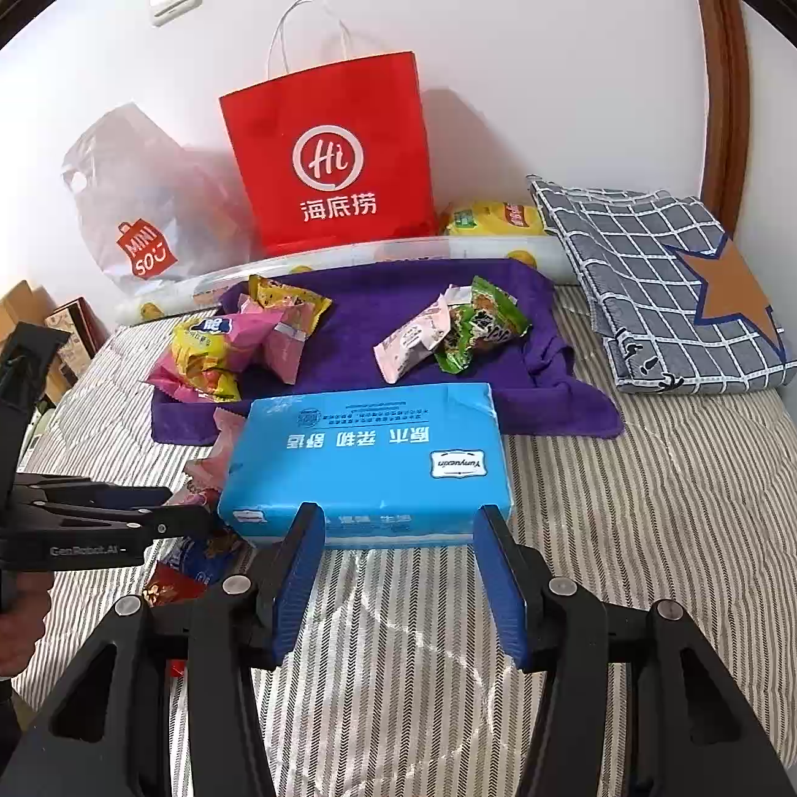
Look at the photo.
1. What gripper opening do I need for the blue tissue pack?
9.3 cm
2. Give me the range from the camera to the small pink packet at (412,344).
29.7 cm
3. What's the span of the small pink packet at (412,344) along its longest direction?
7.3 cm
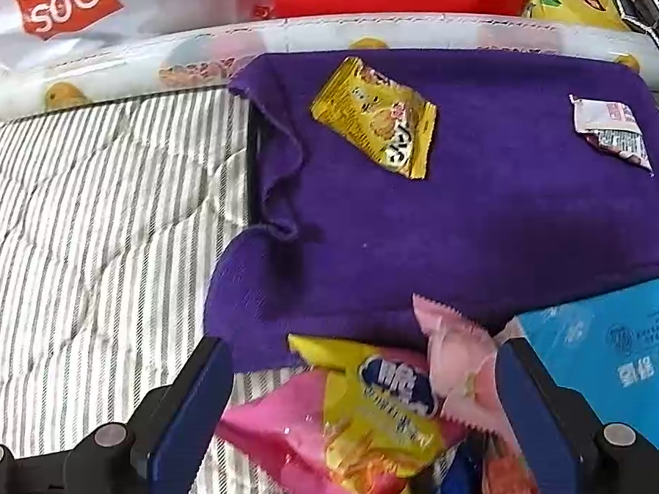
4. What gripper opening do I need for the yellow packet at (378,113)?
5.1 cm
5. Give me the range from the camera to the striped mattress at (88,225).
26.4 cm
